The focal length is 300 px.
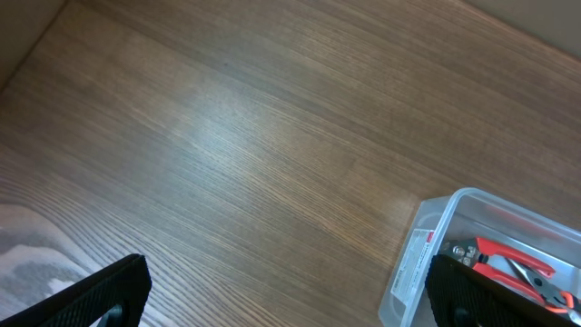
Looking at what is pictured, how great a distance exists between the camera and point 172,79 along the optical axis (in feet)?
1.343

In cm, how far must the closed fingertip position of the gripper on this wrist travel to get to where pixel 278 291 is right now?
30.1

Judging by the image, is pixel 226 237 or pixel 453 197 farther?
pixel 226 237

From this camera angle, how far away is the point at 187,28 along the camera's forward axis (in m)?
0.420

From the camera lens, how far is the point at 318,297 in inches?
14.47

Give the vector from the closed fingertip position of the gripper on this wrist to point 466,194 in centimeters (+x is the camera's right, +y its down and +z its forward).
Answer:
(17.3, -0.4, 19.1)

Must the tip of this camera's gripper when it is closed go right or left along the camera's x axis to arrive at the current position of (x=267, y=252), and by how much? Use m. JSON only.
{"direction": "left", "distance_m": 0.029}

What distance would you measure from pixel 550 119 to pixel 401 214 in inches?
9.73

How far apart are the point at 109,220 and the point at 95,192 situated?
42mm

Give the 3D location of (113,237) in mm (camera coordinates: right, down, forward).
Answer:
(-229, 95, 379)

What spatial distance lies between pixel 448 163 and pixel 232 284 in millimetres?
323

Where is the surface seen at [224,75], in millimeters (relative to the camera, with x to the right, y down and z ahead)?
(-92, -123, 410)

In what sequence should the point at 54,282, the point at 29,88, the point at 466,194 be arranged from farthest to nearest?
the point at 29,88, the point at 54,282, the point at 466,194

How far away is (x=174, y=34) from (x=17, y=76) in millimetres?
227

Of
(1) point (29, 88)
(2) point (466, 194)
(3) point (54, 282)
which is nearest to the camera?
(2) point (466, 194)

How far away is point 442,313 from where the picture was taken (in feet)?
0.284

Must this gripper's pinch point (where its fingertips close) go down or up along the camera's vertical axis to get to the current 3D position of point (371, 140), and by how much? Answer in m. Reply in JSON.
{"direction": "up", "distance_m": 0.066}

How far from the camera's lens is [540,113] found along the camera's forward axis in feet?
1.312

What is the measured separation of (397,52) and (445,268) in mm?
393

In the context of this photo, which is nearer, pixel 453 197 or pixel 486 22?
pixel 453 197

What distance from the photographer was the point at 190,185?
0.388 meters

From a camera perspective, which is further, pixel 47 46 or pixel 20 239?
pixel 47 46

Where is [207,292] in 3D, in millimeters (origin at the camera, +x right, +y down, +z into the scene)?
(-105, 161, 369)

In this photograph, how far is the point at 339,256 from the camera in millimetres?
374

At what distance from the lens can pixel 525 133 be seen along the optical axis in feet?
1.300

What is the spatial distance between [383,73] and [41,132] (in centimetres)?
47.8

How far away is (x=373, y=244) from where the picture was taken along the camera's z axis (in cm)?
37.6
